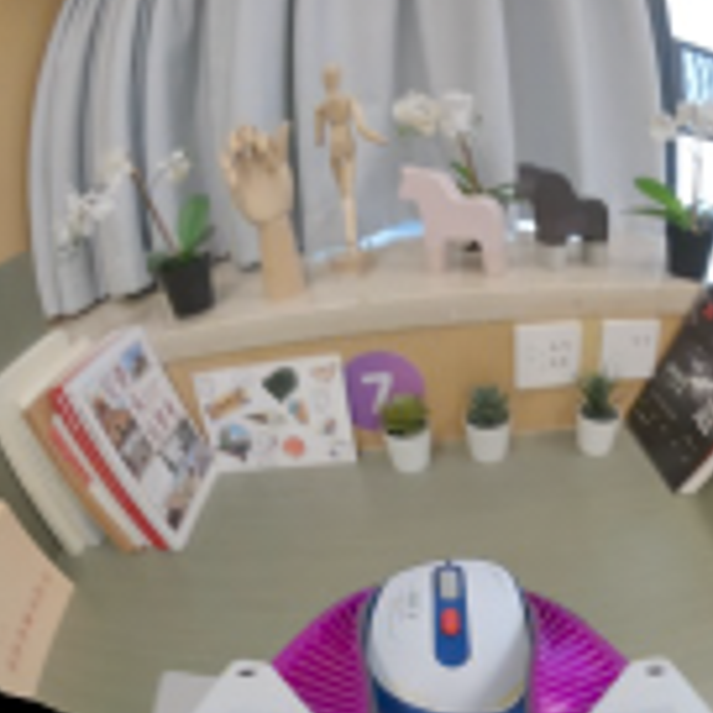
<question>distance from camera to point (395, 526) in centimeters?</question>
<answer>49.4</answer>
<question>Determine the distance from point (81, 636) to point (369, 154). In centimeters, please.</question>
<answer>91.6</answer>
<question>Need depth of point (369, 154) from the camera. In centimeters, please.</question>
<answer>84.7</answer>
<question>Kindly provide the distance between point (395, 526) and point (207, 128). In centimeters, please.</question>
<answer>90.0</answer>
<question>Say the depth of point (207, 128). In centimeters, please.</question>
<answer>89.2</answer>
